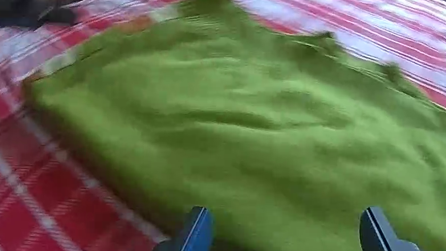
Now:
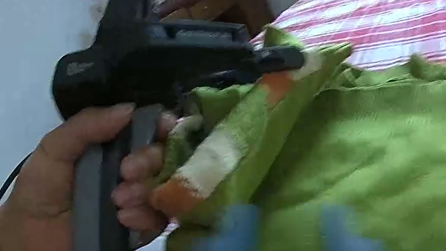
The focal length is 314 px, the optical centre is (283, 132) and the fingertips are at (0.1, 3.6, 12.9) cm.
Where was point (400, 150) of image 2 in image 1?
[366, 129]
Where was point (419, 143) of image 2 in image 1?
[379, 131]
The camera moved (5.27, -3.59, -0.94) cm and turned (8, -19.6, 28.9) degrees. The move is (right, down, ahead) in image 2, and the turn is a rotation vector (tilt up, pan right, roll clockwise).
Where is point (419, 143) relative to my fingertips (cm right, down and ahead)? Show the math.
Match in image 1: (379, 131)
Lens distortion: significant, but it mostly cancels in the depth
Corrected for the turn = (379, 131) rotated by (-8, 19.6, -28.9) degrees = (507, 92)
Shift in x = 507 − 419 = 88 px
Pixels from centre = 507 − 283 = 224 px
Depth = (focal length × move right − pixels from centre × move ahead) ÷ shift = (314 × 5.27 − 224 × (-0.94)) ÷ 88 = (1654.78 − (-210.56)) ÷ 88 = 1865.34 ÷ 88 = 21.2 cm
Right of the camera ≈ 9.8 cm
Down from the camera ≈ 0.8 cm
From the fingertips = (right, down, depth) − fingertips = (9.8, 0.8, 21.2) − (0.1, 3.6, 12.9) = (9.7, -2.8, 8.3) cm
Between the fingers? no
